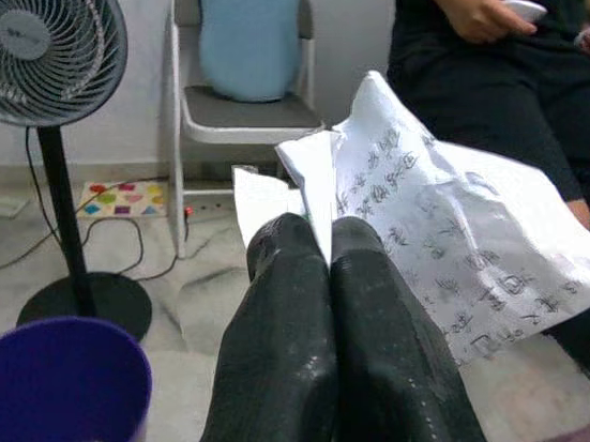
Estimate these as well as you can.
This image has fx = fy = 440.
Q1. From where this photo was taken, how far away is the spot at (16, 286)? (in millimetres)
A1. 1053

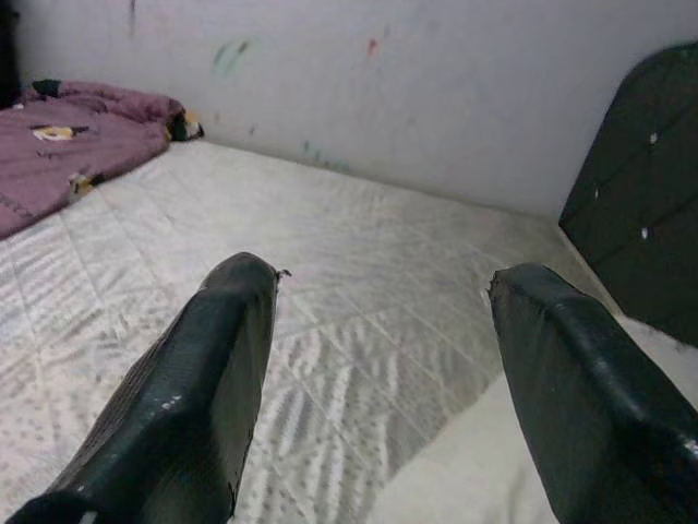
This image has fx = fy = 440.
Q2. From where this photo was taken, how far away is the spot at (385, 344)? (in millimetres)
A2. 738

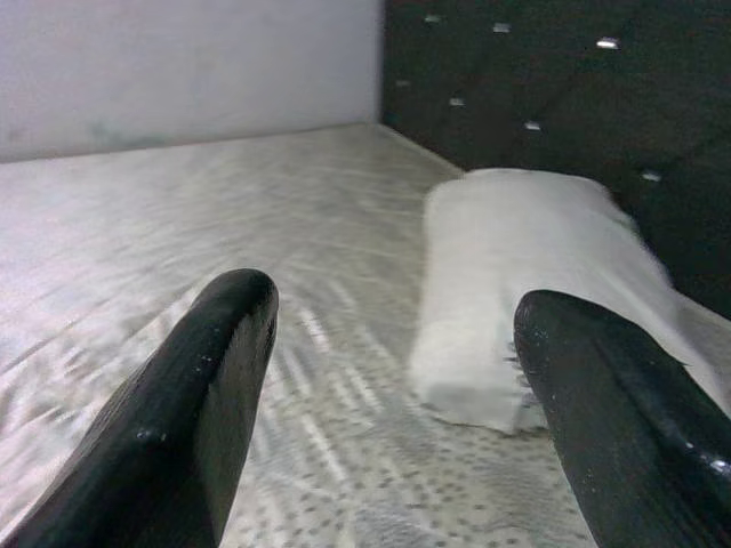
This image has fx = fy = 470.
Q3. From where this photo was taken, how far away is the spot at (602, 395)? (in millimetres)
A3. 71

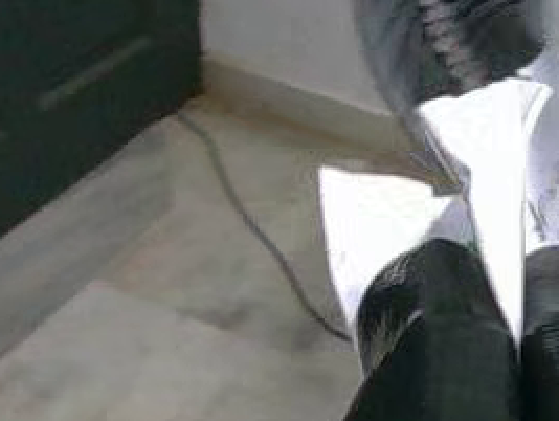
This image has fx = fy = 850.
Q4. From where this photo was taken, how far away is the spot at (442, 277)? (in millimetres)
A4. 81

